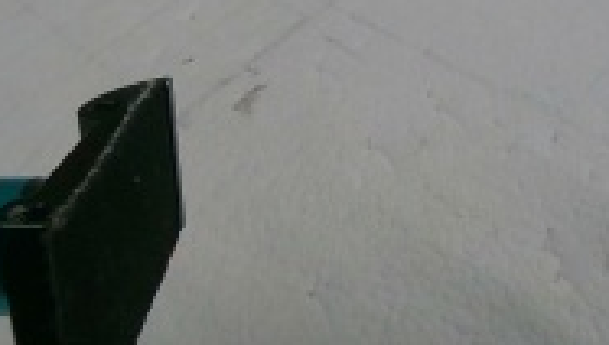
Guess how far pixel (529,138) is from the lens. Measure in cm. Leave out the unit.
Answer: 15.5
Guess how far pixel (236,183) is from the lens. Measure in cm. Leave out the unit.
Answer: 16.0
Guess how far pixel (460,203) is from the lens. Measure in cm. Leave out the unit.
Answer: 14.7
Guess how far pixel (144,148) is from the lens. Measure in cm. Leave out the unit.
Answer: 9.3
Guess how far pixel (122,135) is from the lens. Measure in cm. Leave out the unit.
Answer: 8.6
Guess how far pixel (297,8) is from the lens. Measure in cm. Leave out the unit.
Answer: 19.6
